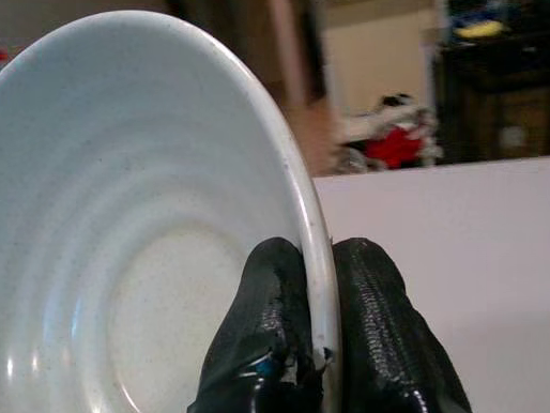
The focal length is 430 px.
Depth of the spot at (80, 96) from the viewer?
(A) 11 inches (B) 5 inches
Answer:
B
What's the z-distance of the spot at (229, 315) from the camera?
(A) 5 inches (B) 21 inches (C) 3 inches (D) 11 inches
Answer:
C
Tell me the distance from the viewpoint to the spot at (85, 321).
(A) 3 inches (B) 6 inches (C) 13 inches (D) 1 inch
Answer:
B
Tell me the distance from the viewpoint to the spot at (13, 239).
(A) 6 inches (B) 27 inches (C) 59 inches (D) 13 inches
Answer:
A
Along the viewing direction, how far away is the spot at (128, 156)?
(A) 8 inches (B) 16 inches (C) 6 inches (D) 11 inches
Answer:
C
Is the separation between the spot at (106, 276) and the camera under 3 inches?
(A) No (B) Yes
Answer:
A
1.1 inches — is the spot at (254, 300) closer than that to the camera?
(A) Yes (B) No
Answer:
B
